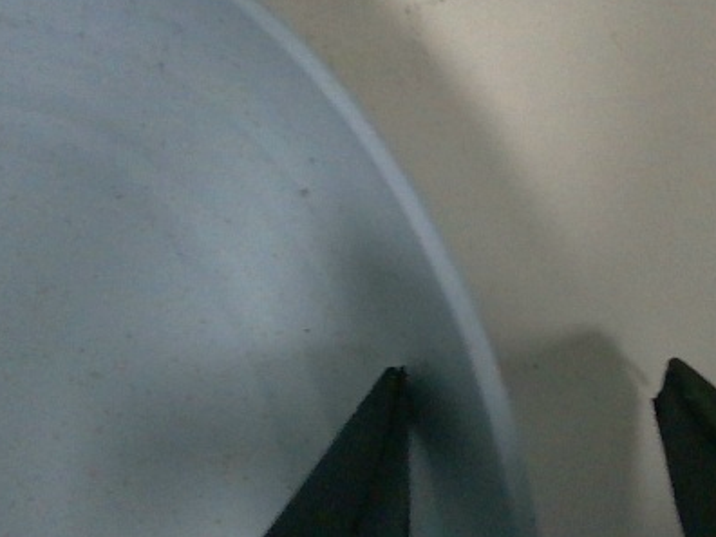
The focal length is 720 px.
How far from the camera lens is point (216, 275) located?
0.11 m

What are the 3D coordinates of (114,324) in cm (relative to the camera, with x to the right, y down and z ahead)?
(-3.7, 0.8, 11.6)

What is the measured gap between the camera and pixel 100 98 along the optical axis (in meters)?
0.12

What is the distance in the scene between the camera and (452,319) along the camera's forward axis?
0.08m

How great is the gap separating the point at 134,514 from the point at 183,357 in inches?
0.93

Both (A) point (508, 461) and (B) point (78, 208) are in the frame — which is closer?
(A) point (508, 461)

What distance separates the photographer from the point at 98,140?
0.12 meters

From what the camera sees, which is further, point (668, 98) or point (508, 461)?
point (668, 98)

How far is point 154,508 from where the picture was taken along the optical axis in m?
0.11

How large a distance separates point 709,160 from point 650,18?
0.080 ft

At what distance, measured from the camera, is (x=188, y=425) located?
11.2cm

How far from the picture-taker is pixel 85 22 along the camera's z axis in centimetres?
11.3

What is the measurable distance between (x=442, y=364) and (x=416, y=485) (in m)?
0.02

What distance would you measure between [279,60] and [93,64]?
4.1 cm

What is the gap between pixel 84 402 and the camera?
0.382ft

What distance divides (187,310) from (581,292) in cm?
6.0

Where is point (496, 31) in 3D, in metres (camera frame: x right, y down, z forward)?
(0.022, -0.038, 0.112)

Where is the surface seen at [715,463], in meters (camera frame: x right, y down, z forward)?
(0.040, 0.022, 0.078)

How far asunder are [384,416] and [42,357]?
0.212 feet

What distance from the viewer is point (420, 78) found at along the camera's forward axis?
114 millimetres
